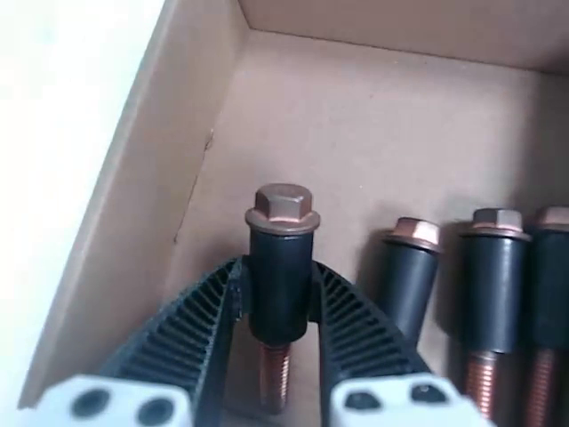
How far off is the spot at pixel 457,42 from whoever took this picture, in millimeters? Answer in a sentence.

The camera is separated from the spot at pixel 457,42 by 159 millimeters.

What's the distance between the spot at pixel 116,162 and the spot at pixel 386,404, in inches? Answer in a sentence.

The spot at pixel 386,404 lies at a distance from the spot at pixel 116,162 of about 3.9 inches.

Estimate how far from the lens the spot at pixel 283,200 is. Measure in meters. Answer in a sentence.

The distance between the lens and the spot at pixel 283,200 is 0.114 meters.

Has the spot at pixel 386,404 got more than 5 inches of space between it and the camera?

Nope

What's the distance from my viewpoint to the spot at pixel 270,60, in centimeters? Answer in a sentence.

The depth of the spot at pixel 270,60 is 18.1 centimeters.

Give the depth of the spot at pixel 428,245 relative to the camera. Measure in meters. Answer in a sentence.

The spot at pixel 428,245 is at a depth of 0.132 meters.

